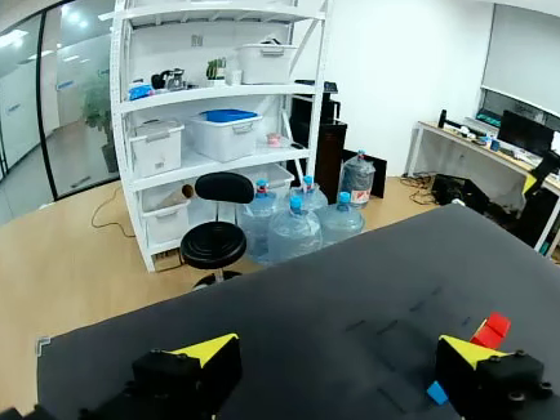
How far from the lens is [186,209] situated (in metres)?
1.489

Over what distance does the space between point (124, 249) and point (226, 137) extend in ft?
3.651

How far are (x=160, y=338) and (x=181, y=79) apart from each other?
1303 millimetres

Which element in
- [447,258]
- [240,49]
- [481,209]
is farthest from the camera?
[481,209]

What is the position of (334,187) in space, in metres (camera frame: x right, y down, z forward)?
(0.420, -0.178, 2.072)

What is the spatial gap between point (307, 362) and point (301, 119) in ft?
5.689

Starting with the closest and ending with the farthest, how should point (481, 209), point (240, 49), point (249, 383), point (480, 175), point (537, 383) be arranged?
point (537, 383), point (249, 383), point (240, 49), point (481, 209), point (480, 175)

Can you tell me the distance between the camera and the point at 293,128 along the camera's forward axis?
192.8cm

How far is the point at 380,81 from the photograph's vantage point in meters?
2.066

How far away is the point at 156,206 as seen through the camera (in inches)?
57.05

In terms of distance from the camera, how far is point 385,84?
82.38 inches

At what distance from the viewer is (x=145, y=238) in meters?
1.441

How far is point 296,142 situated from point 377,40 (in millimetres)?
1150

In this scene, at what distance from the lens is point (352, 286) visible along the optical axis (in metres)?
0.449

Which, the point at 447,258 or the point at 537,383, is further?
the point at 447,258

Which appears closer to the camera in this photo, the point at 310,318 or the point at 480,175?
the point at 310,318

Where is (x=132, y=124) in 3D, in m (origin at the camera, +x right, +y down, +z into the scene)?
(-0.969, -0.560, 1.503)

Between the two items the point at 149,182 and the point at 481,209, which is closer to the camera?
the point at 149,182

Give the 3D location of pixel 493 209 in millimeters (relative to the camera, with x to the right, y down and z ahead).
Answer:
(2093, -65, 2094)

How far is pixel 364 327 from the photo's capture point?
370mm

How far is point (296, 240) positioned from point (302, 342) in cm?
92.9

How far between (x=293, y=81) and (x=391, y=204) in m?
1.316

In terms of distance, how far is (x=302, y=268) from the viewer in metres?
0.492
